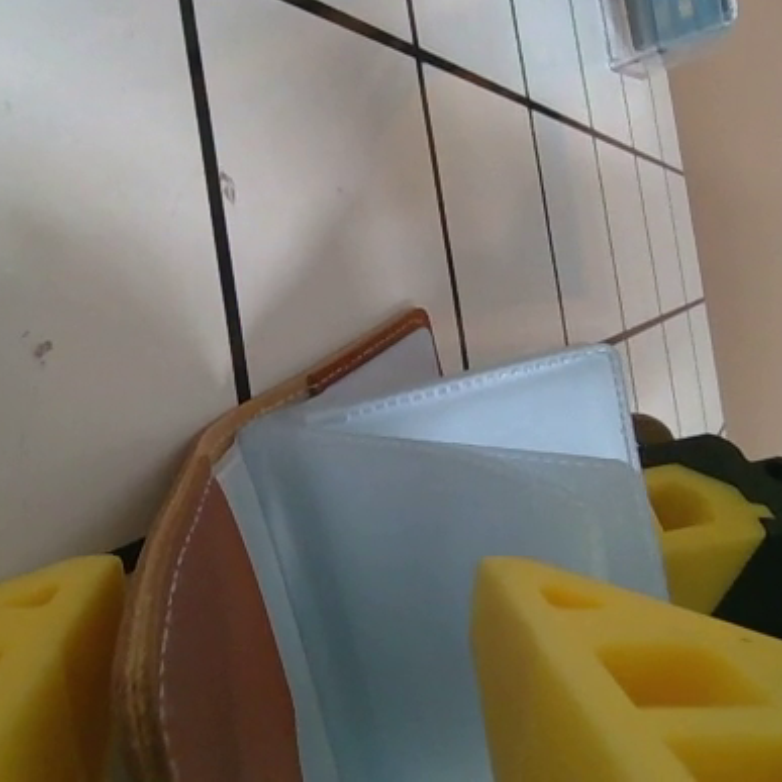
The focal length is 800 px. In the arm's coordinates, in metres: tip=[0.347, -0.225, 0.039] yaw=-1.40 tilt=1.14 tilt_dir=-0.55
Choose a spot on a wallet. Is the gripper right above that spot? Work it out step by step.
Wallet: pixel (294, 645)
Going straight down, the gripper lands at: (195, 588)
Gap right in the picture ≈ 0.025 m
Gap up in the picture ≈ -0.009 m
Picture right, in the arm's axes = (cos(yaw), sin(yaw)) = (cos(-1.40), sin(-1.40)) = (0.170, -0.985)
Picture up, in the arm's axes = (-sin(yaw), cos(yaw)) = (0.985, 0.170)
Move = gap right × picture right + gap up × picture up = 0.025 × (0.170, -0.985) + (-0.009) × (0.985, 0.170) = (-0.005, -0.026) m
Target = tip + move = (0.347, -0.225) + (-0.005, -0.026) = (0.342, -0.251) m
Distance to move = √((-0.005)² + (-0.026)²) = 0.026 m
Lined up (within 0.02 m)? 0.026 ≥ 0.02, so no
